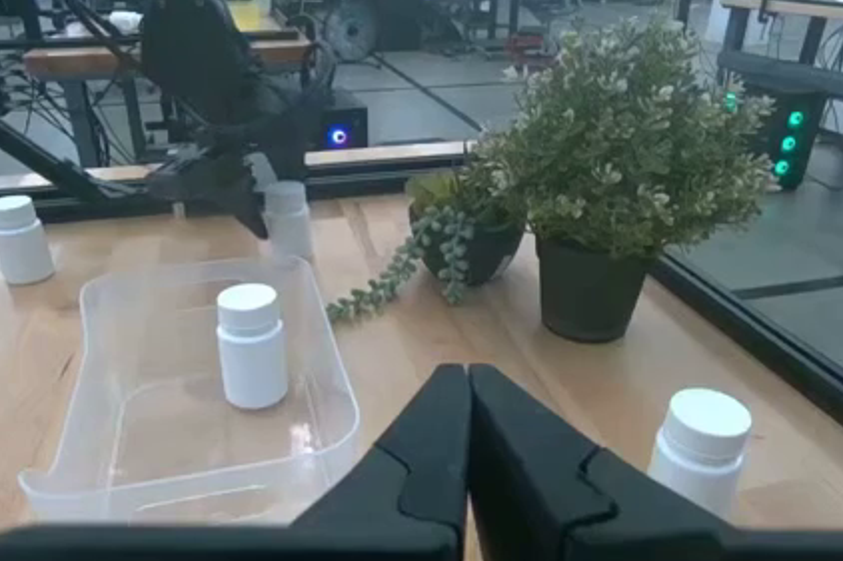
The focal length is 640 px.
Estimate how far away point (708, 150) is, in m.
0.363
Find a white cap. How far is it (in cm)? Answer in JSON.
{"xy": [708, 418], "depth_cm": 29.1}
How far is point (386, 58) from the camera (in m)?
4.271
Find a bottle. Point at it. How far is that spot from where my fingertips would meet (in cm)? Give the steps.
Where the fingertips would meet: at (459, 404), depth ≈ 10.9 cm
Bottle: at (250, 326), depth ≈ 37.6 cm
Ahead = object depth - fingertip depth = 37.6 - 10.9 = 26.7 cm
Right of the fingertips ≈ -9.7 cm
Down from the fingertips ≈ 0.0 cm
Total distance = √(ahead² + right² + down²) = √(26.7² + (-9.7)² + 0.0²) = 28.4 cm
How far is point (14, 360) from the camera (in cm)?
45.6
